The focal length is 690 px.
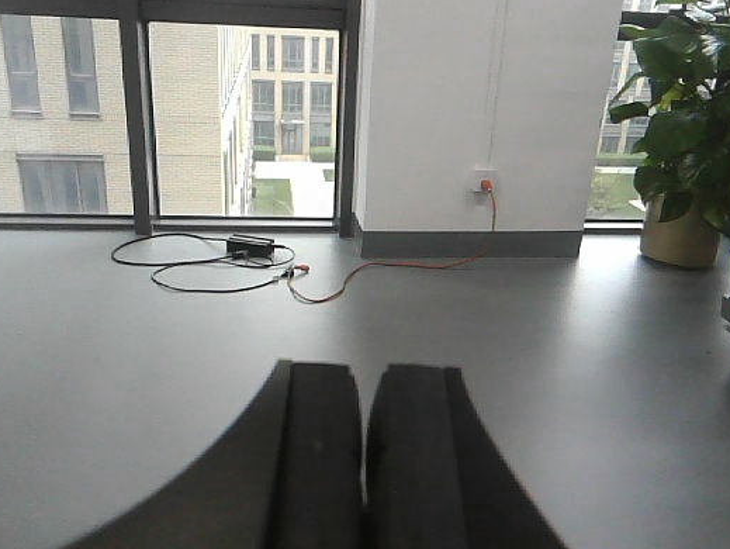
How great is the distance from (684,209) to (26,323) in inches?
88.92

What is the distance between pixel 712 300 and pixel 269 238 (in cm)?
158.8

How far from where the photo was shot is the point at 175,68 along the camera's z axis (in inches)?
103.97

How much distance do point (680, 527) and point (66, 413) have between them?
133.9 centimetres

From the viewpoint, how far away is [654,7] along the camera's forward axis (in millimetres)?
2682

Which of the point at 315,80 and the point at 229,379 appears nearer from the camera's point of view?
the point at 229,379

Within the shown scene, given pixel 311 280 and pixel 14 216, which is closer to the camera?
pixel 311 280

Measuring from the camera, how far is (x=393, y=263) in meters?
2.588

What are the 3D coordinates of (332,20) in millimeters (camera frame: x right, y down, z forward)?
(-122, -964, 2621)

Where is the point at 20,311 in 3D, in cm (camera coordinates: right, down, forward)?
(-103.5, 11.2, 207.9)

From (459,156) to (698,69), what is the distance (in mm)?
836

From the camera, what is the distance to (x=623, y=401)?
5.903 feet

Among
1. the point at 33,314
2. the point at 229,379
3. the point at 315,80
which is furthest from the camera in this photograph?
the point at 315,80

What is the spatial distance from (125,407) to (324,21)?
165.1cm

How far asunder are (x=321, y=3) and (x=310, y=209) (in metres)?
0.802

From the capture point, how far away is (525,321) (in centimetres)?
219.6

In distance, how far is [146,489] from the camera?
4.621 feet

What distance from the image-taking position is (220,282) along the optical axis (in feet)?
7.720

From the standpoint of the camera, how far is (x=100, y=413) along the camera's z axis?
1.630m

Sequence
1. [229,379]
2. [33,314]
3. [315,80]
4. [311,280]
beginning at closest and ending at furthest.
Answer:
1. [229,379]
2. [33,314]
3. [311,280]
4. [315,80]

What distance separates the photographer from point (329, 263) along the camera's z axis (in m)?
2.555

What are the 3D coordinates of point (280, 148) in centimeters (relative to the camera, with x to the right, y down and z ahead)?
(-34.1, -51.0, 279.1)

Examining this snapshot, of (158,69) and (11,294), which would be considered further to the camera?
(158,69)
